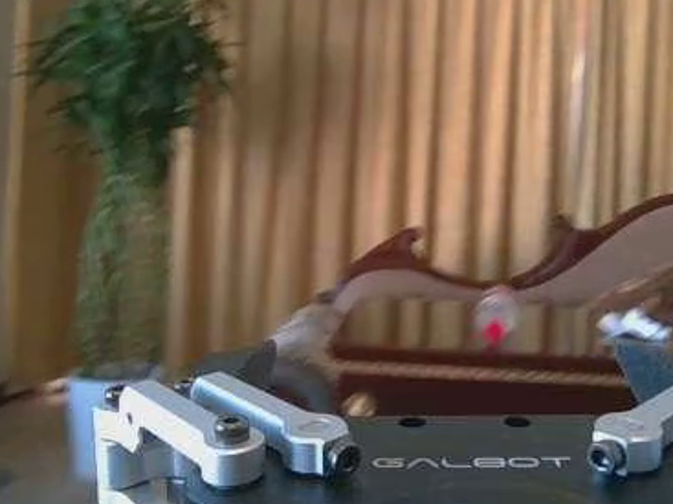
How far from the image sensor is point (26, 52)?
3.254 metres

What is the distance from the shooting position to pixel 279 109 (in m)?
3.249

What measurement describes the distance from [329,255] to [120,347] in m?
0.993

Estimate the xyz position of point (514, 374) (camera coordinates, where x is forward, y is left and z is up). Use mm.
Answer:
(1091, -270, -185)

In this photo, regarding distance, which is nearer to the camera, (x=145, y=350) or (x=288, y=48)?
(x=145, y=350)

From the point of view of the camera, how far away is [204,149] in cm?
329.3

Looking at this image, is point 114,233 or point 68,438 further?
point 68,438

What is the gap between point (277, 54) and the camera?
3.226 meters

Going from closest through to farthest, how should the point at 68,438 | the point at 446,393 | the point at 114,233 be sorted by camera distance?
1. the point at 446,393
2. the point at 114,233
3. the point at 68,438

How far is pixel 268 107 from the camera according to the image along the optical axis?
10.672 feet

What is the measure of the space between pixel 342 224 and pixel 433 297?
827 millimetres

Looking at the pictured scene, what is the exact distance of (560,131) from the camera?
311.2 cm

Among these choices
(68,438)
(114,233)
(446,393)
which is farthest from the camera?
(68,438)

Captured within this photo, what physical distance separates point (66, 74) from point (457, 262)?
1.723 meters

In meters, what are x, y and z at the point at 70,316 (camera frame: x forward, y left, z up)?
(3.408, 1.183, -0.280)

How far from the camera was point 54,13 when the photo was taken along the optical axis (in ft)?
10.640

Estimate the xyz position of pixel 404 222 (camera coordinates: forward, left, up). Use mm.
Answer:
(3208, -304, 133)

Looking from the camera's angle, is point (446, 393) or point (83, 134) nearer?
point (446, 393)

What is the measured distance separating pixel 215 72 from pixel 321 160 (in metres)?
0.667

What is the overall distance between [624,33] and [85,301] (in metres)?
2.487

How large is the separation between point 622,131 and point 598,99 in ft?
0.597

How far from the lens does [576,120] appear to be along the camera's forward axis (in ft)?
10.193

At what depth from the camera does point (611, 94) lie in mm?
3103
